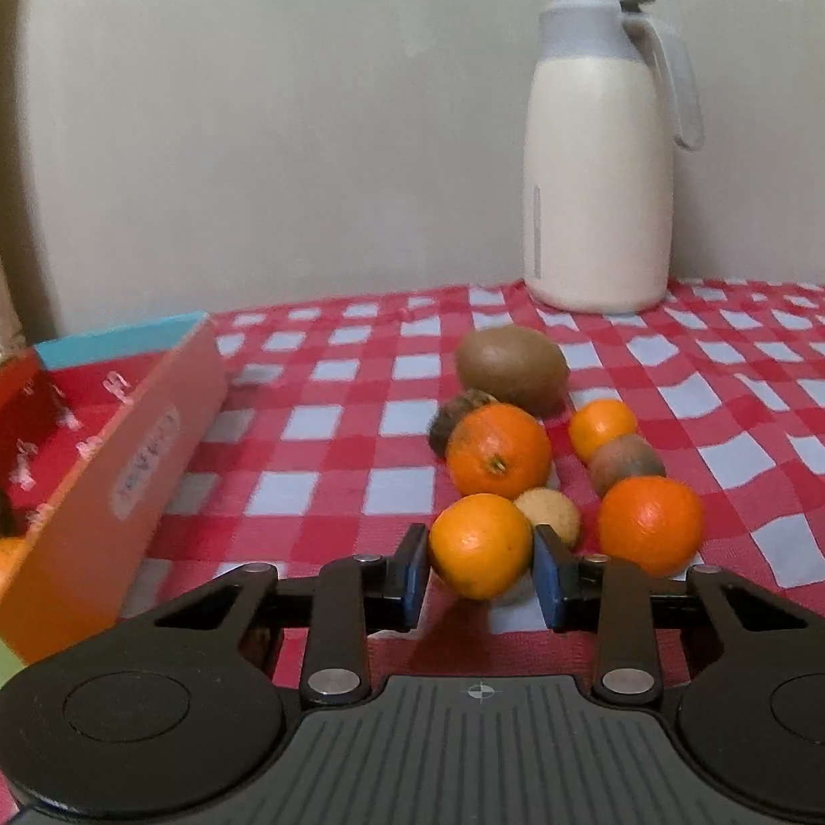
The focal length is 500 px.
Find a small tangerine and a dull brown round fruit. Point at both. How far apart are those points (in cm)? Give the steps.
Small tangerine: at (603, 426), depth ≈ 21.4 cm
Dull brown round fruit: at (626, 463), depth ≈ 18.9 cm
Difference in the image plane ≈ 1.4 cm
Depth difference = 21.4 − 18.9 = 2.5 cm
Total distance = √(difference in the image plane² + depth difference²) = √(1.4² + 2.5²) = 2.9 cm
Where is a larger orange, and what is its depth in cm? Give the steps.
Position in the image: (499, 450)
Opposite edges: (446, 445), (552, 455)
Apparent size = √((552 − 446)² + (455 − 445)²) = 106 px
Actual size ≈ 4.2 cm
Distance from the camera = focal length × actual size ÷ apparent size = 500 × 4.2 ÷ 106 = 19.8 cm
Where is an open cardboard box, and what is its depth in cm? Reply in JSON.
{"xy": [146, 450], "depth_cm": 19.0}
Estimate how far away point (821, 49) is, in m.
0.368
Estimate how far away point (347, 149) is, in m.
0.434
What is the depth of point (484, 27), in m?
0.377
